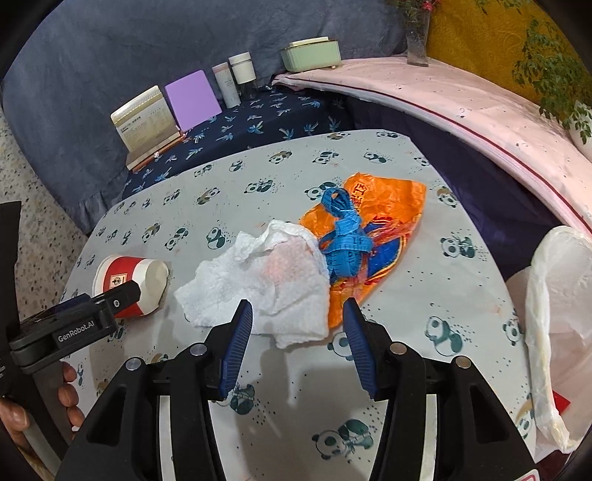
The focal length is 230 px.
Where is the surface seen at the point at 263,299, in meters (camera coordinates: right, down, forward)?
(-0.024, 0.036, 0.159)

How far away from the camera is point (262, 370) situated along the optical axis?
14.4 cm

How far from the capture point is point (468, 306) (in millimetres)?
134

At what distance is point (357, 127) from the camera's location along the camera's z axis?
2.154 ft

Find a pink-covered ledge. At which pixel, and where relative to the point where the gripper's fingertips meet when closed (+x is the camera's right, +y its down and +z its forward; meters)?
(462, 107), offset (0.267, -0.267, 0.118)

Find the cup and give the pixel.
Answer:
(129, 278)

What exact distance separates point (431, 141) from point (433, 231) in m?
0.409

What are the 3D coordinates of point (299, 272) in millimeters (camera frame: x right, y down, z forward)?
(1, 16, 158)

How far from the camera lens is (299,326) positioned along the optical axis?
134 millimetres

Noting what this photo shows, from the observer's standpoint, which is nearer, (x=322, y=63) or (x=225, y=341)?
(x=225, y=341)

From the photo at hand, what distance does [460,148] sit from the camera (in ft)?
1.198

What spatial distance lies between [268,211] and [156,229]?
0.579ft

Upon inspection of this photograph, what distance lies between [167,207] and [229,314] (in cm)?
23.7

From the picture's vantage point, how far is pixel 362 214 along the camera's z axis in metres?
0.187

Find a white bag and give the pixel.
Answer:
(555, 296)

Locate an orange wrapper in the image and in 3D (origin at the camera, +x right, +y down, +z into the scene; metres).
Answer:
(384,207), at (0.076, -0.037, 0.188)

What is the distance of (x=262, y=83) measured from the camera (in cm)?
73.2

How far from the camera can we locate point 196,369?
0.065 m

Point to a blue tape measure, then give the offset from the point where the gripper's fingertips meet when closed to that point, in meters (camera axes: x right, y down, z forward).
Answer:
[343, 236], offset (0.031, -0.045, 0.026)

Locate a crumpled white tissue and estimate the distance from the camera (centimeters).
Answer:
[266,273], 17.3 centimeters

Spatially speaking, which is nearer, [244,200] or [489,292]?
[489,292]

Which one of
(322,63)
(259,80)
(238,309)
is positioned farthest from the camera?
(259,80)

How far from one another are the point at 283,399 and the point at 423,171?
0.277 m
